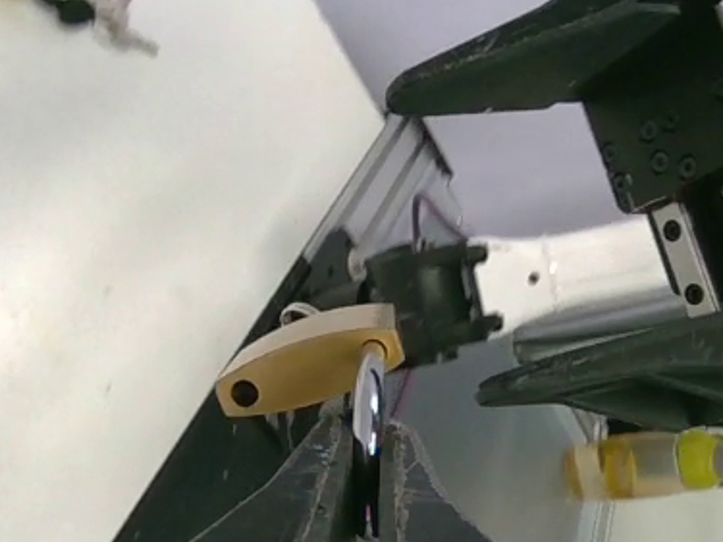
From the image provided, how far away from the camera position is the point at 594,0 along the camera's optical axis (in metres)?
0.199

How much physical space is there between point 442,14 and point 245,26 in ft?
0.666

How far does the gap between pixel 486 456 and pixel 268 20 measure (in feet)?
1.479

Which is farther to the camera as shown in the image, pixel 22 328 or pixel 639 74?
pixel 22 328

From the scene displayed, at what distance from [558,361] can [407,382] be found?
553 millimetres

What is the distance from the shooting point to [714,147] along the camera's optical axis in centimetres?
22.1

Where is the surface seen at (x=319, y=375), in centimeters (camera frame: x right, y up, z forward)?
(-0.8, -2.1, 16.5)

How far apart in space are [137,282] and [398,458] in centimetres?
42.5

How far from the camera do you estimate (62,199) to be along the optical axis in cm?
49.0

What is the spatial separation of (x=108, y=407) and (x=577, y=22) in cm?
36.7

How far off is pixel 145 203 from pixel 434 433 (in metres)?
0.352

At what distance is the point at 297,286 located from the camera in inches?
25.17

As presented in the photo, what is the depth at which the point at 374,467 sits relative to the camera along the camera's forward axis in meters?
0.133

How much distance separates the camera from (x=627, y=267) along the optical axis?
53.5 cm

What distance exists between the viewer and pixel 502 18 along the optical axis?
76.4cm

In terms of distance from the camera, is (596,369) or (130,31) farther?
(130,31)

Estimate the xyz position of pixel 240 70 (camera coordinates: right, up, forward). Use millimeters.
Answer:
(-90, 150, 649)

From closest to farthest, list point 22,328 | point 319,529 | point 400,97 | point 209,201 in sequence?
1. point 319,529
2. point 400,97
3. point 22,328
4. point 209,201

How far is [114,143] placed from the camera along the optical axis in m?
0.532

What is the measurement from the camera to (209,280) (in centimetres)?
56.8

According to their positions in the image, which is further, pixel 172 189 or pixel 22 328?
pixel 172 189

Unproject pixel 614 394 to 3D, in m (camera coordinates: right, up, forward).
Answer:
(0.066, -0.032, 0.213)

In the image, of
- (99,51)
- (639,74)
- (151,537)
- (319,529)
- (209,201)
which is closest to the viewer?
(319,529)
